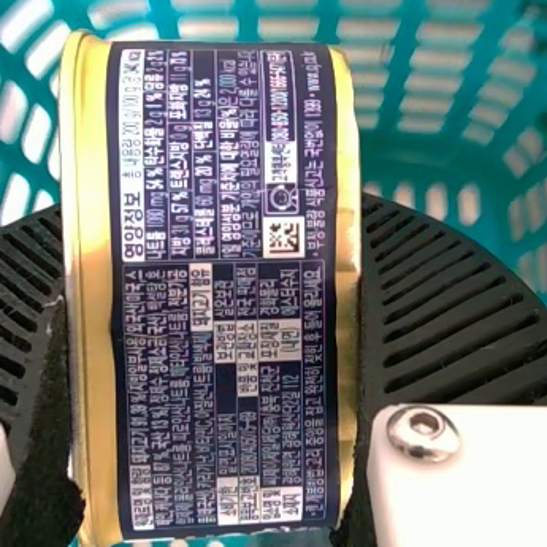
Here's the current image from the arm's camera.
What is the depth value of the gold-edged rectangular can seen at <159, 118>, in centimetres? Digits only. 10.3
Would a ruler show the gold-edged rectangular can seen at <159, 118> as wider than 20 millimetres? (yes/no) yes
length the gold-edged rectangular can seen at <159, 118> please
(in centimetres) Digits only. 8.4
